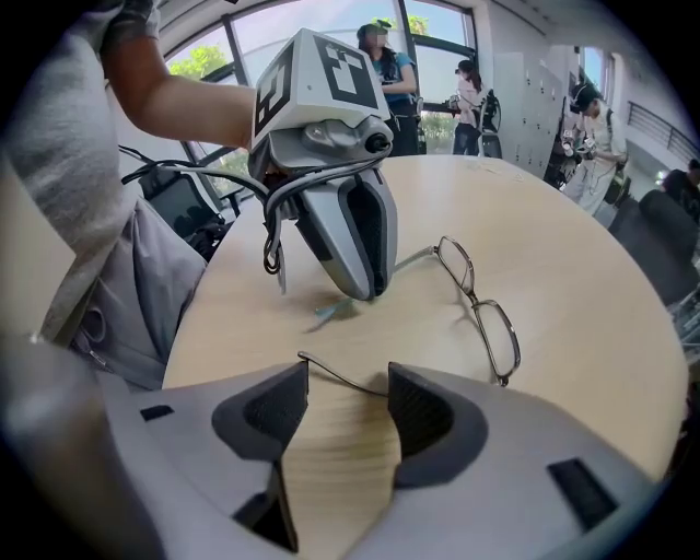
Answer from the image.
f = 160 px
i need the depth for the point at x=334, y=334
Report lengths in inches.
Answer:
Roughly 5 inches
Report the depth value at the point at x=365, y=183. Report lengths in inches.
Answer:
Roughly 5 inches
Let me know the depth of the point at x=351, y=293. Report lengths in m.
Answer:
Roughly 0.12 metres
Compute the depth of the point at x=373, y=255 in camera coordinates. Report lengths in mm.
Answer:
Roughly 130 millimetres
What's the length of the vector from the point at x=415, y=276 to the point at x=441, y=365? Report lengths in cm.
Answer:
Roughly 9 centimetres
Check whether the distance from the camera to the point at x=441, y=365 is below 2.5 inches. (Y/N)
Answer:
N
